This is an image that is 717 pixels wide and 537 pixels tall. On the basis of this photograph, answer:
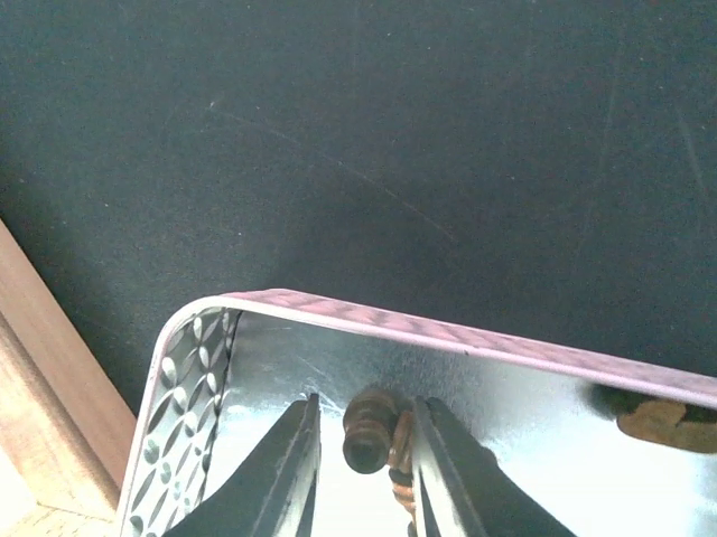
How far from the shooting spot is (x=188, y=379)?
10.4cm

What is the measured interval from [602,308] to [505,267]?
1.17 inches

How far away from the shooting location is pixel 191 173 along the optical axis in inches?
5.47

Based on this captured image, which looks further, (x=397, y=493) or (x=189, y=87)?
(x=189, y=87)

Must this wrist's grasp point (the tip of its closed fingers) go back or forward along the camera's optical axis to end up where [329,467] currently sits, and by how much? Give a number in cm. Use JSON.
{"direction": "forward", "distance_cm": 3.4}

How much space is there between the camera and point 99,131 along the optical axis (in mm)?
142

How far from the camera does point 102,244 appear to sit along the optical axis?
0.14 meters

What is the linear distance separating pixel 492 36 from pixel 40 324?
160 millimetres

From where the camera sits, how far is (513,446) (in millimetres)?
125

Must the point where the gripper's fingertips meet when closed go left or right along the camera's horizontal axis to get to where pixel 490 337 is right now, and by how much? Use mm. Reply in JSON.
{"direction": "right", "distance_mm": 32}

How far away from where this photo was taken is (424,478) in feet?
0.28

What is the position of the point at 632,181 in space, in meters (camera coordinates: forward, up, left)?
(0.126, 0.026, -0.081)

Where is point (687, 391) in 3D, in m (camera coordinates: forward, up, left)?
(0.079, -0.022, -0.061)

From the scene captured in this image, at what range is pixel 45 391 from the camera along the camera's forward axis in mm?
117

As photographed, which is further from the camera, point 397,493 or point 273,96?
point 273,96

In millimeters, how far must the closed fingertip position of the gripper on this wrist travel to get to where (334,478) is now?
45

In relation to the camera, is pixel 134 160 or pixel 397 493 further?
pixel 134 160

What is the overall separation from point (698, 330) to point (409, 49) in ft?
0.39

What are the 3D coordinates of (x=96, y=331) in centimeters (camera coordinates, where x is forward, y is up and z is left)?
(14.1, -2.0, 8.3)

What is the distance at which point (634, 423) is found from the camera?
109 mm

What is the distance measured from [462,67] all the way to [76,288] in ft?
0.46

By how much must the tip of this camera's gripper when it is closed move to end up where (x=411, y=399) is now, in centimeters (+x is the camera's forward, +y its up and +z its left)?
(3.3, -0.5, -1.4)

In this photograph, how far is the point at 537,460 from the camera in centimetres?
12.5

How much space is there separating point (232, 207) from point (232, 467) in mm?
79

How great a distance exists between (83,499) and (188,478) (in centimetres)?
2.7
